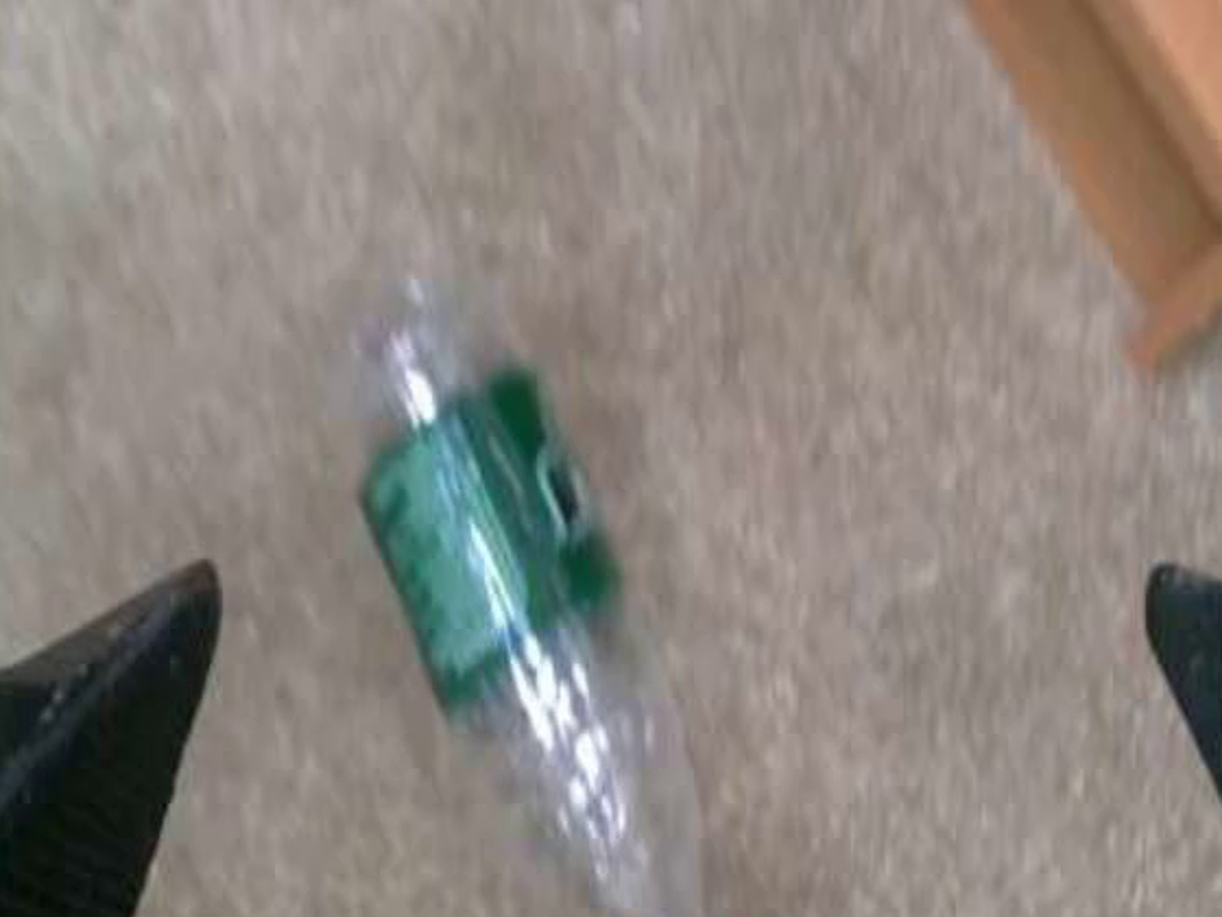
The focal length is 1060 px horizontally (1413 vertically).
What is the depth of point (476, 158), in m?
0.352
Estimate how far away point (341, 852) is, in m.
0.306
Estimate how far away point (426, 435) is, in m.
0.274
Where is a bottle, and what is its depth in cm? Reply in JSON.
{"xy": [476, 507], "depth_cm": 27.1}
